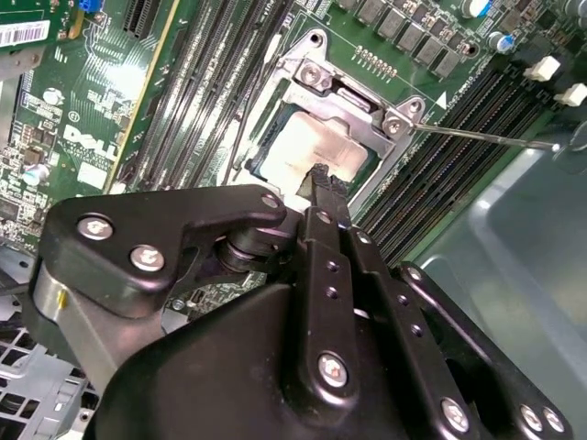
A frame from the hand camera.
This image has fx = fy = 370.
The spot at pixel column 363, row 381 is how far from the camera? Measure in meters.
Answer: The spot at pixel column 363, row 381 sits about 0.072 meters away.
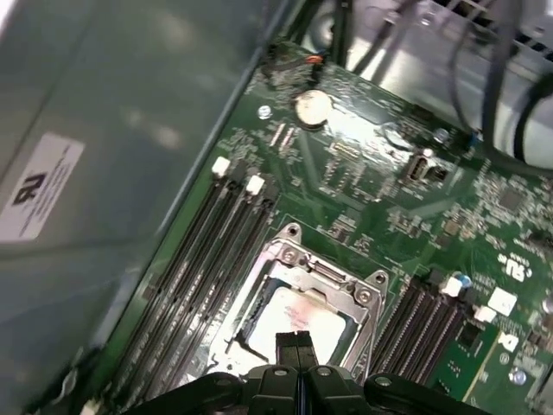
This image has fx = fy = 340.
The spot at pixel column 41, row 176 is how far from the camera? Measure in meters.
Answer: The spot at pixel column 41, row 176 sits about 0.085 meters away.
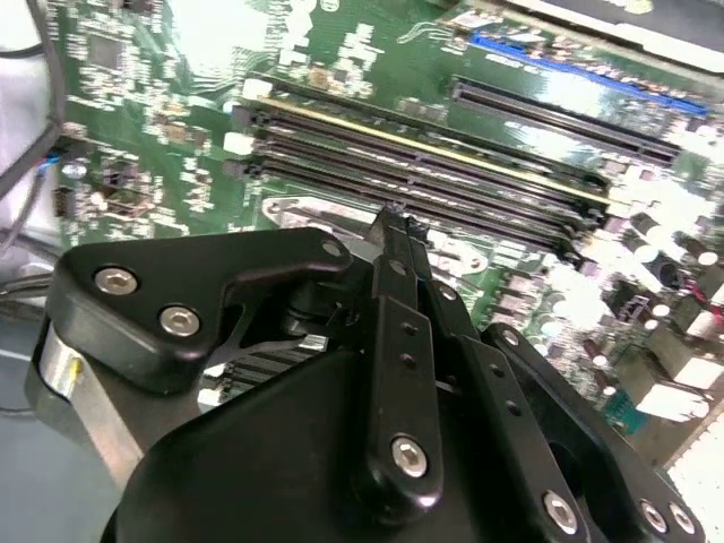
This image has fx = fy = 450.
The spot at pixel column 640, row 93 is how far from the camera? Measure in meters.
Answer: The spot at pixel column 640, row 93 sits about 0.163 meters away.
